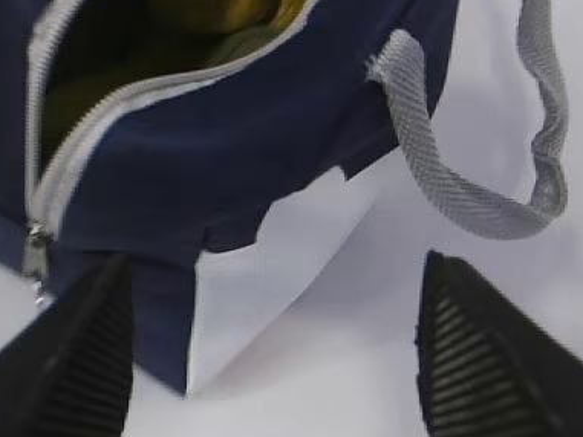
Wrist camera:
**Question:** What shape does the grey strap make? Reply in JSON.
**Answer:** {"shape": "loop"}

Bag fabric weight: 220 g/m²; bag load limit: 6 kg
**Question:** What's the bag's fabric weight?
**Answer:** The bag's fabric weight is 220 g/m².

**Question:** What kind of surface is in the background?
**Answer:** A plain white surface

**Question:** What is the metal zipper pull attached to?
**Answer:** The navy and white bag

